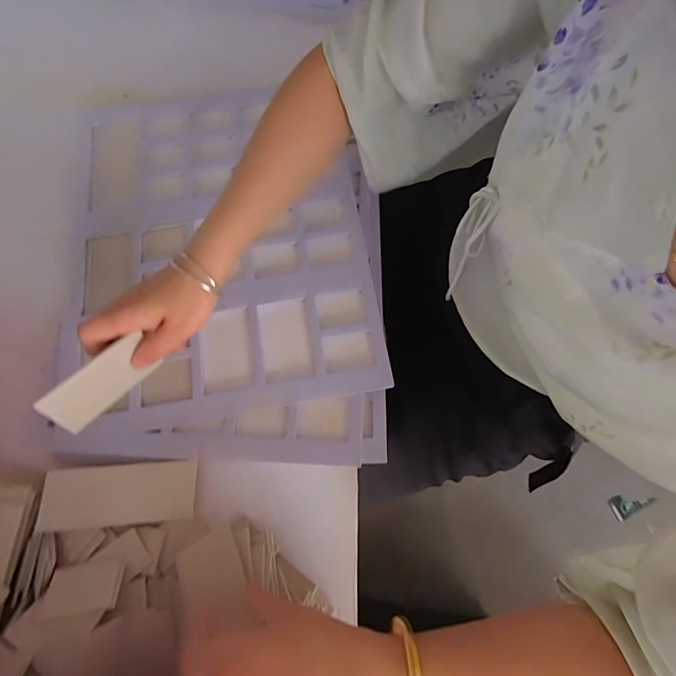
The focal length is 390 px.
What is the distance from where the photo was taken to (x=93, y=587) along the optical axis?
1.230 ft

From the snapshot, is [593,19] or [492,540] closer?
[593,19]

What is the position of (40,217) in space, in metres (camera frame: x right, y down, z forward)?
(-0.382, -0.157, 0.505)

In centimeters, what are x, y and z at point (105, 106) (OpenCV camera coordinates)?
(-33.3, -33.4, 54.7)

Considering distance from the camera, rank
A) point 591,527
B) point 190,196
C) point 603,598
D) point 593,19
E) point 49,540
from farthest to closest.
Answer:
point 591,527, point 190,196, point 49,540, point 603,598, point 593,19

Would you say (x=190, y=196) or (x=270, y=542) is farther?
(x=190, y=196)

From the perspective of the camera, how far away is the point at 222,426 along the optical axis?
42.1cm

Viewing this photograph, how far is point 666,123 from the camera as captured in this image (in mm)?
167

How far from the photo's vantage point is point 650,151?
6.91 inches

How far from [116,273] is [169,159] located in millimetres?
168

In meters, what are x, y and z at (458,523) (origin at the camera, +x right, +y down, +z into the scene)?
(0.361, 0.546, 1.206)

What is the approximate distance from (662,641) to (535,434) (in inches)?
9.57

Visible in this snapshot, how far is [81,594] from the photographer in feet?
1.215

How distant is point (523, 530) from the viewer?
1.168m

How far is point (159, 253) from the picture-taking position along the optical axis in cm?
46.6

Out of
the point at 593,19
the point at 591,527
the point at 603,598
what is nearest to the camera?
the point at 593,19

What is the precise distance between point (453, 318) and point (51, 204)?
534 millimetres

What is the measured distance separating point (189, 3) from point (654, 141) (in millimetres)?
682

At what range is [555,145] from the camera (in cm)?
23.0

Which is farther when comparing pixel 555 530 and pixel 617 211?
pixel 555 530

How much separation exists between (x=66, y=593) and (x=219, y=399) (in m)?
0.202

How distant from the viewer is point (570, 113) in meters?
0.214

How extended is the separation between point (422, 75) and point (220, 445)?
384 mm
